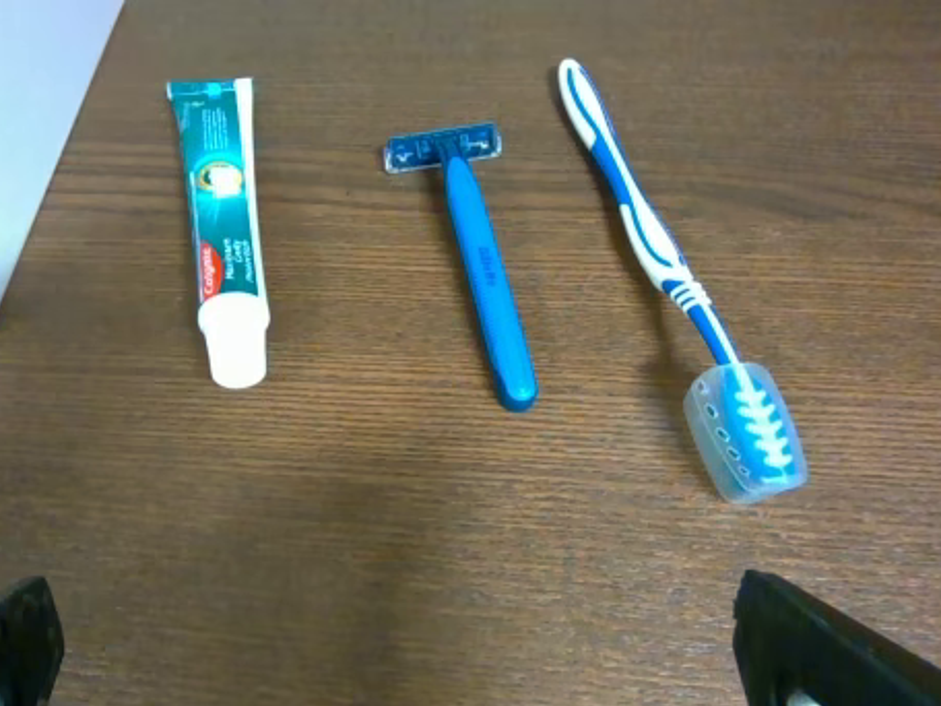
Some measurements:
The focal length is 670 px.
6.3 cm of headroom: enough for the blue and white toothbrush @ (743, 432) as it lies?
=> Yes.
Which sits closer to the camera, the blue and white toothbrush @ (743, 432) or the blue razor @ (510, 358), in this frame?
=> blue and white toothbrush
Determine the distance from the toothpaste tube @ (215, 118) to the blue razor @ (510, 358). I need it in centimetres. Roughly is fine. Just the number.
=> 15
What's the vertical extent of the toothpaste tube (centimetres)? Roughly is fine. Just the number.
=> 2
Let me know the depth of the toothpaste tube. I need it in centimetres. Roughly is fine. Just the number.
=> 26
